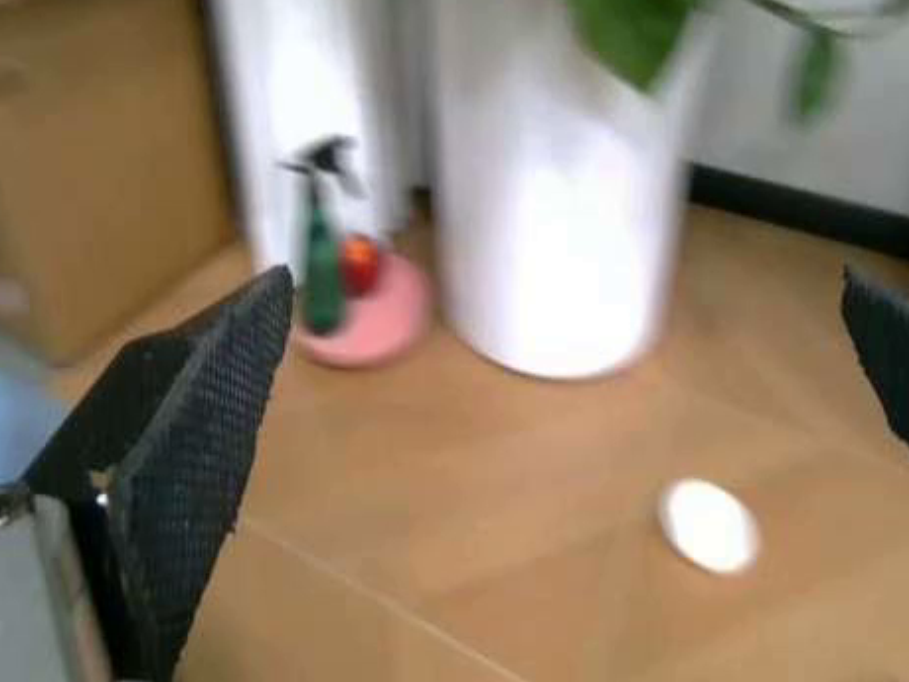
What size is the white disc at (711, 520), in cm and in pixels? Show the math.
True size ≈ 8.3 cm
Edges: (686, 558), (729, 494)
Size in the image = √((729 - 686)² + (558 - 494)²) = 77 px
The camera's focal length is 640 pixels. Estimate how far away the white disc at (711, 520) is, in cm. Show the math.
Distance = focal length × true size / size in the image = 640 × 8.3 / 77 = 69.0 cm
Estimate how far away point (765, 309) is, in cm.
100.8
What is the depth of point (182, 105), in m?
0.98
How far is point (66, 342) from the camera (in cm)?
89.2
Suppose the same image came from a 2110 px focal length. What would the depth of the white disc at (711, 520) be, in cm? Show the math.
Distance = focal length × true size / size in the image = 2110 × 8.3 / 77 = 227.4 cm
